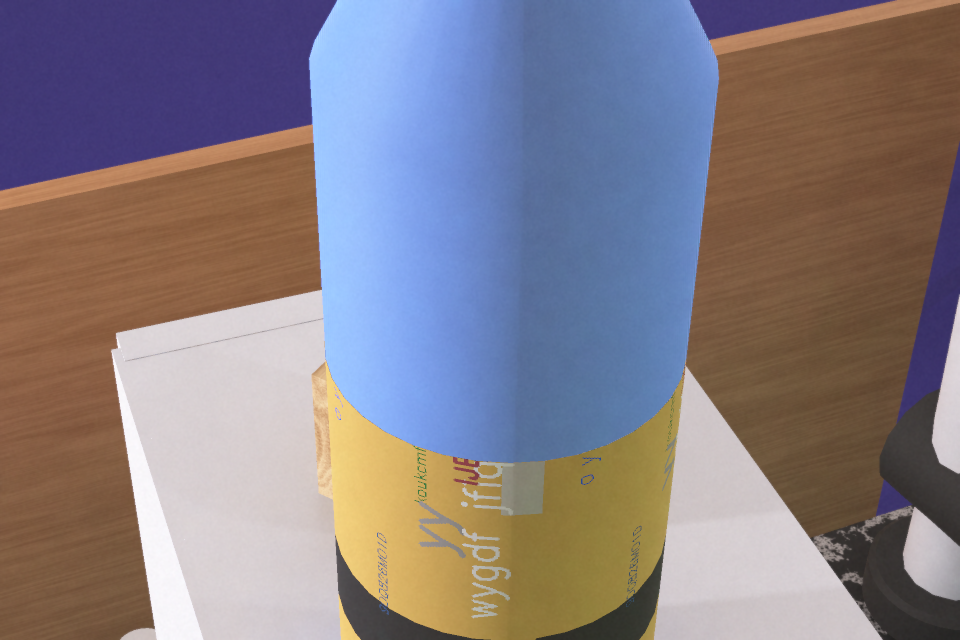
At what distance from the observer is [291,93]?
2824 mm

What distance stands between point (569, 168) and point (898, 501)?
72.64 inches

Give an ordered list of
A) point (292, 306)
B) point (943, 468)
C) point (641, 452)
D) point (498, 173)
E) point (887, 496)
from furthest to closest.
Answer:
1. point (887, 496)
2. point (943, 468)
3. point (292, 306)
4. point (641, 452)
5. point (498, 173)

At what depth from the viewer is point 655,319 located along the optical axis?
372mm

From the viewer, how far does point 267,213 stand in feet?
3.513

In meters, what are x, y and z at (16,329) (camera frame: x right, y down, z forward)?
(-0.285, 0.006, 1.046)

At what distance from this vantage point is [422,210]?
34.3 centimetres

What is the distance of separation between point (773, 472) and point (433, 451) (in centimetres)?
109.6

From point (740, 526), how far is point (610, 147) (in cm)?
27.6

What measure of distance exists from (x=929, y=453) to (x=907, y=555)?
92 millimetres

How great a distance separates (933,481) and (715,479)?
47.0cm

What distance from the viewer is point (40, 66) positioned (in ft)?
9.452

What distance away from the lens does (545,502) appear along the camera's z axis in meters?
0.389

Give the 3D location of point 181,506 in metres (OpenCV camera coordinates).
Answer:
(-0.103, 0.064, 0.586)

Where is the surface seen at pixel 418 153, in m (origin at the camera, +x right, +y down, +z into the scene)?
(-0.012, -0.033, 0.335)

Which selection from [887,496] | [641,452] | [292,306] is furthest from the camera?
[887,496]

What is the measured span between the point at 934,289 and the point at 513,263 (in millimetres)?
2180

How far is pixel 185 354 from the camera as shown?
0.650 meters

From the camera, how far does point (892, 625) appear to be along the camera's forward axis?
108.9 centimetres

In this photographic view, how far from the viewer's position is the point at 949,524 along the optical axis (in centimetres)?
102.5

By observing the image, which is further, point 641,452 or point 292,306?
point 292,306

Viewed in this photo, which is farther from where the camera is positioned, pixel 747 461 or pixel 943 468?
pixel 943 468

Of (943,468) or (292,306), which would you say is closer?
(292,306)
